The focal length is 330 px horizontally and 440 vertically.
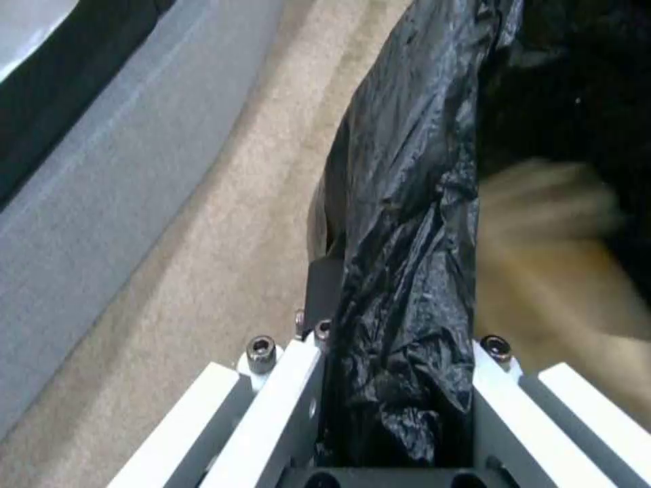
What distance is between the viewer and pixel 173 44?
0.407m

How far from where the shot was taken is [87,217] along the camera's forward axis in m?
0.368

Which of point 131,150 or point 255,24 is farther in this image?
point 255,24

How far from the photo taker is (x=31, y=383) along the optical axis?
392 mm

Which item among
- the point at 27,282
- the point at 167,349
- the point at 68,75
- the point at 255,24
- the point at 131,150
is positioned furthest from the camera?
the point at 255,24

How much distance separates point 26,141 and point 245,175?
299mm

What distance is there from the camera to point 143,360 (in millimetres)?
434

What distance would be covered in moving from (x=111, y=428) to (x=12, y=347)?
123 mm

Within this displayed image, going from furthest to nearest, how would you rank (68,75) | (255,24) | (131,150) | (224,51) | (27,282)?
(255,24) > (224,51) > (131,150) > (27,282) > (68,75)

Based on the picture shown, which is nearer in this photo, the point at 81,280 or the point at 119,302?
the point at 81,280

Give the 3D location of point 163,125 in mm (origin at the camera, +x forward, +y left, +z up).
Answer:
(424, 211, 116)

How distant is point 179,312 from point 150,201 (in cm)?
12.1

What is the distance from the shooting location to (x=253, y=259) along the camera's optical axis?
0.499 meters

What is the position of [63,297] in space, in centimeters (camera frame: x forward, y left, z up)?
(38.4, 31.0, -4.5)

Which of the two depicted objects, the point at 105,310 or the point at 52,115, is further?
the point at 105,310

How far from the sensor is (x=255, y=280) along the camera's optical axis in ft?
1.595

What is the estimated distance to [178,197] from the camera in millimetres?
502

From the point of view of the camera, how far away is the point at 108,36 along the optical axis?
32.6 cm

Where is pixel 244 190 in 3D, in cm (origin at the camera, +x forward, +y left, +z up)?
(54.7, 13.8, 7.0)

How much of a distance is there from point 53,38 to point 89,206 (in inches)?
5.59

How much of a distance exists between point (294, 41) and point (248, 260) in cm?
40.4

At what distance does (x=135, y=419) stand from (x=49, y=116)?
27.2 cm

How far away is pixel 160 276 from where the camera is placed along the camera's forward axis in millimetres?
481
